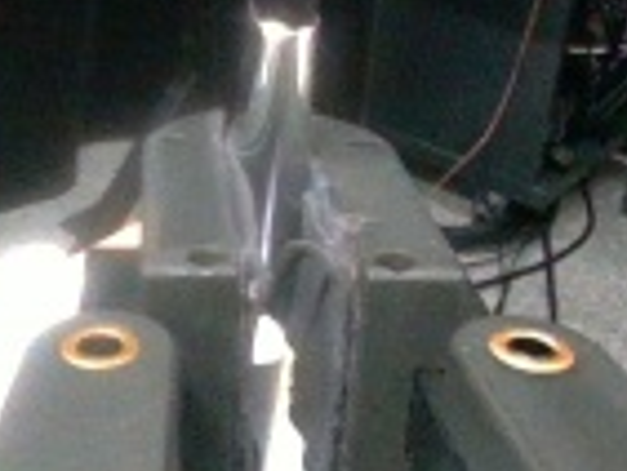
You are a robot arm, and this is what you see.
the point at <380, 77> depth: 1.68 m.
range the point at <397, 11> to the point at <575, 95>: 0.34 m.
Euclidean the point at <598, 77>–the point at <380, 77>: 0.37 m.
camera proximity the point at <42, 175> vs the point at <397, 11>: The point at <42, 175>.
camera depth of the point at <349, 166>: 0.10 m.
the point at <575, 95> distance from viewpoint: 1.70 m.
the point at <598, 77> distance from viewpoint: 1.71 m.
the point at <28, 11> distance from viewpoint: 1.23 m.
